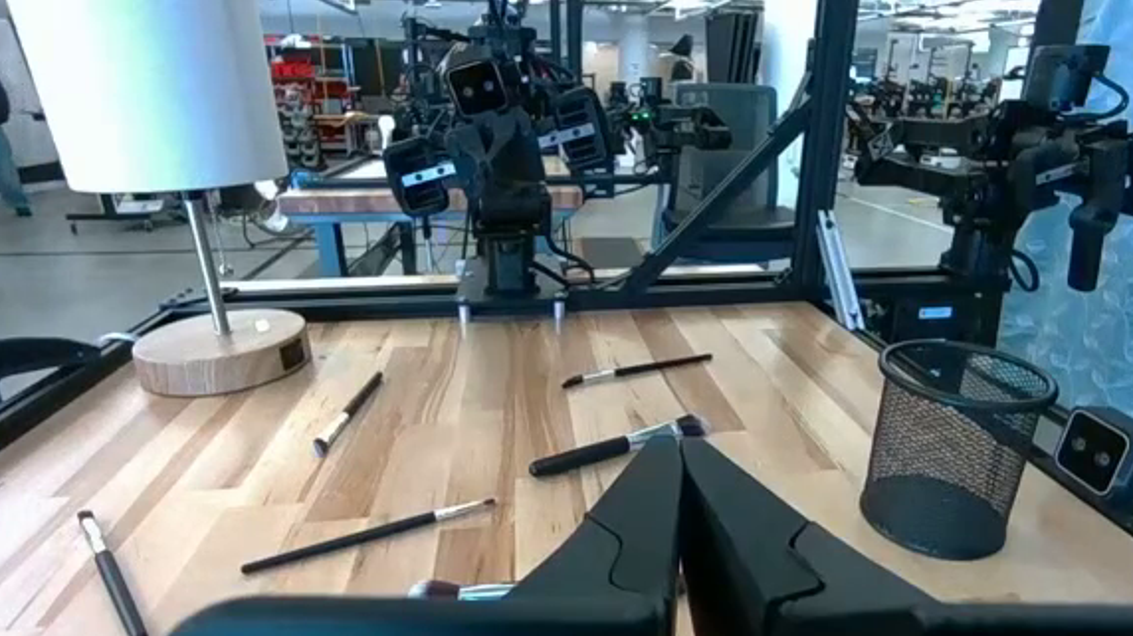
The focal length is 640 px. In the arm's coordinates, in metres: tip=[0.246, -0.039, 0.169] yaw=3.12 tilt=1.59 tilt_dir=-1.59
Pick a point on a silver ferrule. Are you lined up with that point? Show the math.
Silver ferrule: at (90, 522)
Going straight down, the gripper lands: below the image
Gap right in the image ≈ -0.328 m
Gap up in the image ≈ 0.223 m
Image right, in the arm's axes = (cos(yaw), sin(yaw)) = (cos(3.12), sin(3.12)) = (-1.000, 0.022)
Image up, in the arm's axes = (-sin(yaw), cos(yaw)) = (-0.022, -1.000)
Move = gap right · image right + gap up · image up = -0.328 · (-1.000, 0.022) + 0.223 · (-0.022, -1.000) = (0.323, -0.230) m
Goal = tip + move = (0.246, -0.039) + (0.323, -0.230) = (0.569, -0.269) m
Distance to move = √(0.323² + (-0.230)²) = 0.397 m
Lined up (within 0.02 m)? 0.397 ≥ 0.02, so no
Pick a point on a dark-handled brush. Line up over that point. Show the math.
Dark-handled brush: at (605, 450)
Going straight down, the gripper lands: below the image
Gap right in the image ≈ -0.029 m
Gap up in the image ≈ 0.307 m
Image right, in the arm's axes = (cos(yaw), sin(yaw)) = (cos(3.12), sin(3.12)) = (-1.000, 0.022)
Image up, in the arm's axes = (-sin(yaw), cos(yaw)) = (-0.022, -1.000)
Move = gap right · image right + gap up · image up = -0.029 · (-1.000, 0.022) + 0.307 · (-0.022, -1.000) = (0.022, -0.308) m
Goal = tip + move = (0.246, -0.039) + (0.022, -0.308) = (0.268, -0.347) m
Distance to move = √(0.022² + (-0.308)²) = 0.309 m
Lined up before moving (within 0.02 m)? 0.309 ≥ 0.02, so no
